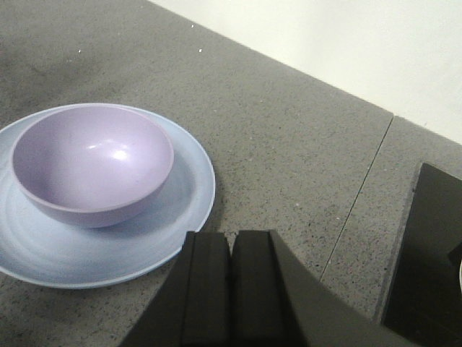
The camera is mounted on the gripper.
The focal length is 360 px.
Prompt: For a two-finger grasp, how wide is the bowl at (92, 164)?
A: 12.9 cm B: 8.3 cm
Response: A

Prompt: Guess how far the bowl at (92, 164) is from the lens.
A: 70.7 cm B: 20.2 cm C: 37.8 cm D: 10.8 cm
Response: C

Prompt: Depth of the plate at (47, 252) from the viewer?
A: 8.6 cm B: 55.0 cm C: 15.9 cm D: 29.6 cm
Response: D

